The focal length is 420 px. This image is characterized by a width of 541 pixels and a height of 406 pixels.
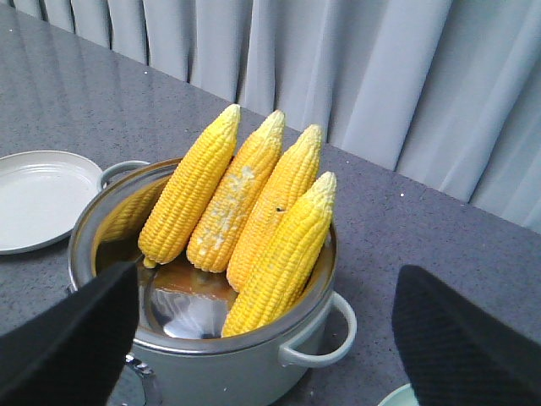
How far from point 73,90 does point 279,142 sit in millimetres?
575

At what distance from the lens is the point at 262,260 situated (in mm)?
366

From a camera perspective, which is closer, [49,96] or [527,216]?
[527,216]

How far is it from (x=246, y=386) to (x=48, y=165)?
463mm

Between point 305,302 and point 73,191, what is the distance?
40.5 cm

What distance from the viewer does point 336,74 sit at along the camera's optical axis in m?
0.68

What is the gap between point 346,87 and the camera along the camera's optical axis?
69.2 centimetres

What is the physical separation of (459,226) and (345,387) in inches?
12.57

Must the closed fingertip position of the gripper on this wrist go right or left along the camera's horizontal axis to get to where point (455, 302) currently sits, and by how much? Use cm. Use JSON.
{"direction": "right", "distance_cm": 4.2}

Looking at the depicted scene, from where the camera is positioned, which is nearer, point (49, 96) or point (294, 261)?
point (294, 261)

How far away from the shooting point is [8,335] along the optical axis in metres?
0.07

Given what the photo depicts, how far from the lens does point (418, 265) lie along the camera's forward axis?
54.6cm

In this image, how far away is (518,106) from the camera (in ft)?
1.82

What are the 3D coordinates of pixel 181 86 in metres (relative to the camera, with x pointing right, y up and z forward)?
(-0.183, 0.215, 0.871)

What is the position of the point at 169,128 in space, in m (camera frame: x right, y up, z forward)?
(-0.178, 0.108, 0.747)

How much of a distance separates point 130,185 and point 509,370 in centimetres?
40.2

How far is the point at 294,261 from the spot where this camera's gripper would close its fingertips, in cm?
23.8

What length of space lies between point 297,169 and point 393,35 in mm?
312

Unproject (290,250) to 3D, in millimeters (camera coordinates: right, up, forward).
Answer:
(19, -53, 357)

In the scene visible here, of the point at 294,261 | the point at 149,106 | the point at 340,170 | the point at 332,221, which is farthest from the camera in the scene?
the point at 149,106

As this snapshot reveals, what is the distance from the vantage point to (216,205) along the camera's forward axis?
42.2 cm

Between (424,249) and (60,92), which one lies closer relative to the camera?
(424,249)

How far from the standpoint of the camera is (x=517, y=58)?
515mm

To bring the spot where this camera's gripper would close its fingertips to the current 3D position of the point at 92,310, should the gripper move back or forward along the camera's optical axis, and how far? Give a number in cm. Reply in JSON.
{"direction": "back", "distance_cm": 3.4}

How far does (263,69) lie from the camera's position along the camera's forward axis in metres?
0.75

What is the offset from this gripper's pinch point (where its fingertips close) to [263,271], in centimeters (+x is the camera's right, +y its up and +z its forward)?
(-0.5, -4.2, 23.9)

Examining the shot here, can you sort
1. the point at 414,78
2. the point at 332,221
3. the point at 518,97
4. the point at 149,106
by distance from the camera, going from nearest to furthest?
the point at 332,221
the point at 518,97
the point at 414,78
the point at 149,106
